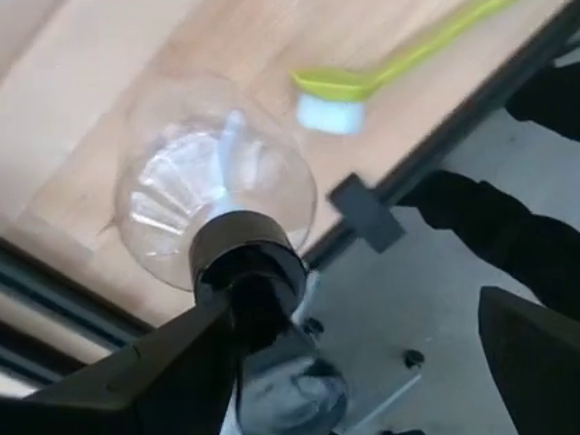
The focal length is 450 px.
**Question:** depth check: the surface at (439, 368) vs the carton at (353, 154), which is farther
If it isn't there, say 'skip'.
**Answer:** skip

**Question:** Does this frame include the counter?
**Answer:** yes

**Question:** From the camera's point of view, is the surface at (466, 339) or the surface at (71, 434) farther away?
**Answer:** the surface at (466, 339)

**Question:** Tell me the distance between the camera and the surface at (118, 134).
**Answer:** 26.8 centimetres

